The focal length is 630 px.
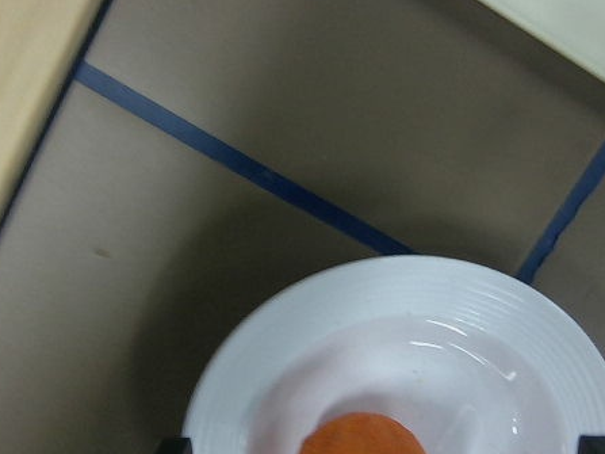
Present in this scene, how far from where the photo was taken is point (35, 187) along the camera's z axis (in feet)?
0.995

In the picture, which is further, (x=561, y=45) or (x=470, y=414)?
(x=470, y=414)

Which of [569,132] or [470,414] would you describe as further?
[470,414]

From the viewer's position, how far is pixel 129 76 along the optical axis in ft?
0.957

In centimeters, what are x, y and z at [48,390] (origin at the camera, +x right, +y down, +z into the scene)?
(-13.0, 8.4, 32.8)

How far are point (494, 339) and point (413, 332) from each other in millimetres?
39

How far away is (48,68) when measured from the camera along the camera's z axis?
0.935 ft

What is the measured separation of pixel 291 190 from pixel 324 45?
6.9 cm

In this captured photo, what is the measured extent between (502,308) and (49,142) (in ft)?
0.738

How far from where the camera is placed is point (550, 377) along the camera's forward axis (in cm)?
29.9

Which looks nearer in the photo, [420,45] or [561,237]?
[420,45]

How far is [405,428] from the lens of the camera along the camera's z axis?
316mm

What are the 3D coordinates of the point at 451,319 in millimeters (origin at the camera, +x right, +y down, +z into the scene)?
(70, 44, 294)

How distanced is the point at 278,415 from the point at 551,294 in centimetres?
15.3

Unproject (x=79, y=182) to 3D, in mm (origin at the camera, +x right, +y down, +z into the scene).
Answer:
(-106, -21, 303)

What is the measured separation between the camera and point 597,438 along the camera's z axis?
0.453 feet

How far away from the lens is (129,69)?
0.291 meters

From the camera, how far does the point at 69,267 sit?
313mm

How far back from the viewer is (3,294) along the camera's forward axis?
0.315 meters

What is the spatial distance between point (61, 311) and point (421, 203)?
0.186 m

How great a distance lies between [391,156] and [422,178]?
0.74 inches
